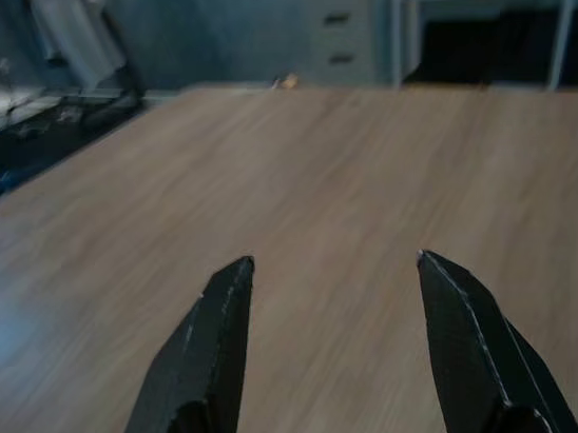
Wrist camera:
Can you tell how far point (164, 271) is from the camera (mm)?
Approximately 355 mm.

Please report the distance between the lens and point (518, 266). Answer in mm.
The depth is 279 mm.

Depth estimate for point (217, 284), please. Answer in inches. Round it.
Its depth is about 4 in.

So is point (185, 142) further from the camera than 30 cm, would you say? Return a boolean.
true

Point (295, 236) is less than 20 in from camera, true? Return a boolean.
true

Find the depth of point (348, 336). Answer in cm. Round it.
Close to 26 cm.

